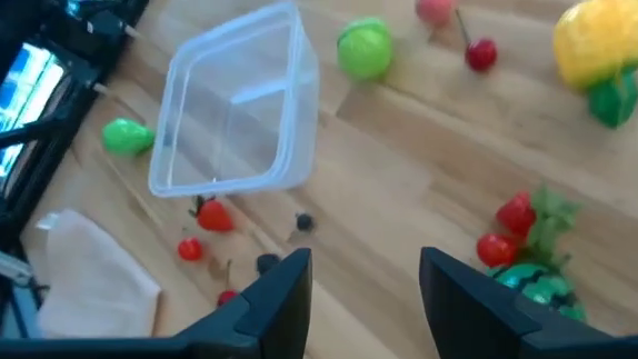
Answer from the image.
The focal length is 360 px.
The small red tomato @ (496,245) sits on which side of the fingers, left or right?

right

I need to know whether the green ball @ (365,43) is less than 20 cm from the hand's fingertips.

No.

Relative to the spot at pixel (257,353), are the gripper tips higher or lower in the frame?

Higher.

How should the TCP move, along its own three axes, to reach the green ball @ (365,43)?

1.4 cm right; 7.4 cm up; 23.0 cm forward.

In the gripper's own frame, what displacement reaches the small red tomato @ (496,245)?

9.4 cm right; 5.3 cm down; 11.3 cm forward.

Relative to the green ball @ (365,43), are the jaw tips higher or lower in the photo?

Lower.

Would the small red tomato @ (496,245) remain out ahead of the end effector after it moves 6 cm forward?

Yes.

